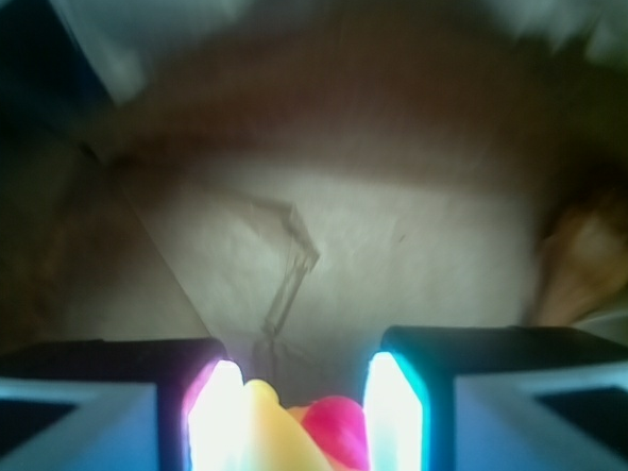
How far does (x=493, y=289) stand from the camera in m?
0.137

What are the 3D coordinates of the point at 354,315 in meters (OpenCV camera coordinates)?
(0.016, 0.031, 0.136)

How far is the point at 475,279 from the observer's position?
0.452 feet

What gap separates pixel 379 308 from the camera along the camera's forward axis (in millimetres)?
136

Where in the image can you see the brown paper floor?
(371, 244)

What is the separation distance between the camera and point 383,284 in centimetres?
13.7

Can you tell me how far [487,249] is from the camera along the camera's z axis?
13.8 cm

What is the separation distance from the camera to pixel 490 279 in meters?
0.138

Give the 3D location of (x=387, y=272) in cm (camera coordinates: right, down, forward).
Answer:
(2.8, 1.4, 13.8)

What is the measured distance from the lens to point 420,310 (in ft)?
0.449

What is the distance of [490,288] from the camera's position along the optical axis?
0.450ft

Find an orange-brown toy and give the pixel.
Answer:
(583, 264)

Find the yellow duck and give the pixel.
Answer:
(275, 434)
